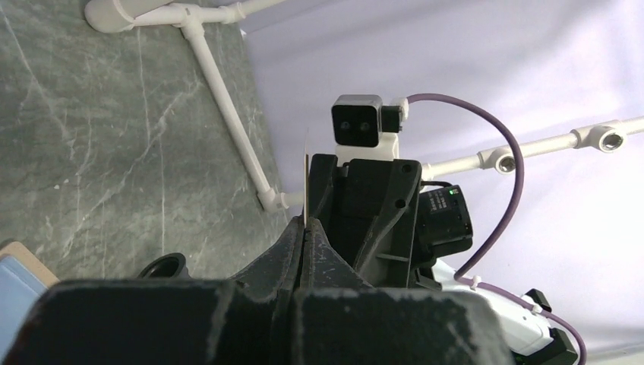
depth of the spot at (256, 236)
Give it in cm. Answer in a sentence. The camera sees the spot at (256, 236) at a depth of 61.1 centimeters.
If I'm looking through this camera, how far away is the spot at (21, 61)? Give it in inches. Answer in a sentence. From the viewpoint of this photo, the spot at (21, 61) is 11.1 inches away.
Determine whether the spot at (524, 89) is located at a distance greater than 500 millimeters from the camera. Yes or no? Yes
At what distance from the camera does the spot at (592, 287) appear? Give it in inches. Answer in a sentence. From the lens, the spot at (592, 287) is about 29.5 inches away.
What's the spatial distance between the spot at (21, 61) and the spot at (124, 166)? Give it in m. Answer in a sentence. distance from the spot at (21, 61) to the spot at (124, 166) is roughly 0.124 meters
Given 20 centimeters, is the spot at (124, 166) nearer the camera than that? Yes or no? No
